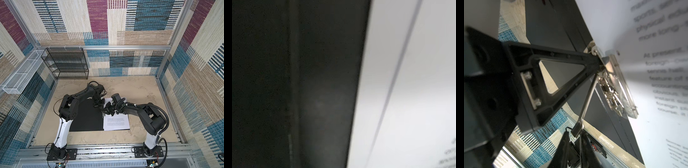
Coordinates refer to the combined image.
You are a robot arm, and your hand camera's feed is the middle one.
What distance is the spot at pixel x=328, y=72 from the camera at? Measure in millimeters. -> About 47 millimeters from the camera.
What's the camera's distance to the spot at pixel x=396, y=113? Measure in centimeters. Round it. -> The camera is 6 centimeters from the spot at pixel x=396, y=113.
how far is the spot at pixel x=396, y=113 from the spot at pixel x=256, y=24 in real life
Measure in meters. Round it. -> Looks like 0.04 meters.
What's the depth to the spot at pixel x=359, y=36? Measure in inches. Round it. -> 2 inches.
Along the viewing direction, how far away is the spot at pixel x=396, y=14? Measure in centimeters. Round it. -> The camera is 5 centimeters from the spot at pixel x=396, y=14.
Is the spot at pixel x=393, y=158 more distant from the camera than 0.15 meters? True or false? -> false
